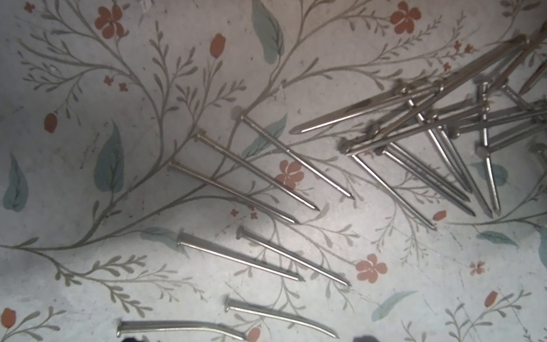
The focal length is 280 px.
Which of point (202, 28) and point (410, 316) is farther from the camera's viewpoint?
point (410, 316)

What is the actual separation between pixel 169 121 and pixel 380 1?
110 millimetres

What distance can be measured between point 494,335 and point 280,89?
0.669 ft

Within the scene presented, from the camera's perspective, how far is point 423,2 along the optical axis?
5.66 inches

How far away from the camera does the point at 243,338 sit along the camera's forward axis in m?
0.153

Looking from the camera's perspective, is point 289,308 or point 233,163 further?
point 289,308

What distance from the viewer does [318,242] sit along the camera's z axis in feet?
0.506

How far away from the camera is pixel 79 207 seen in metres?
0.126

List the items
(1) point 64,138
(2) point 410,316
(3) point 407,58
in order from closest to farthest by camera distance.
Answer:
(1) point 64,138 → (3) point 407,58 → (2) point 410,316

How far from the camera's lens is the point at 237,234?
0.141 m

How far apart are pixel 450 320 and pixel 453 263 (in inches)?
1.48

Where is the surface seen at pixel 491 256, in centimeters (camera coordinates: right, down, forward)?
(13.0, 4.9, 17.8)

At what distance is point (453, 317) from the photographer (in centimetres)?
18.1

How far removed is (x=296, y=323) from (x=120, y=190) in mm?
119

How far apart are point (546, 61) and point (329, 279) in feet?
0.504

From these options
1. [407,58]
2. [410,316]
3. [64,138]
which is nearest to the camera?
[64,138]

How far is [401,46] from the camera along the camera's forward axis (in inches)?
5.72

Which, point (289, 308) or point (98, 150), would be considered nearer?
point (98, 150)

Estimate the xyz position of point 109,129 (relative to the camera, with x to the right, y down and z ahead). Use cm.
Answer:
(-7.7, -1.8, 12.3)

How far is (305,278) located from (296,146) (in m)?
0.070

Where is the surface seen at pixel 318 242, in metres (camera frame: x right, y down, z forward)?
(0.024, 0.037, 0.154)

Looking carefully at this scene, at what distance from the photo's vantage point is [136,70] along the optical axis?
0.122 m

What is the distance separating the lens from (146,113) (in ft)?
0.412
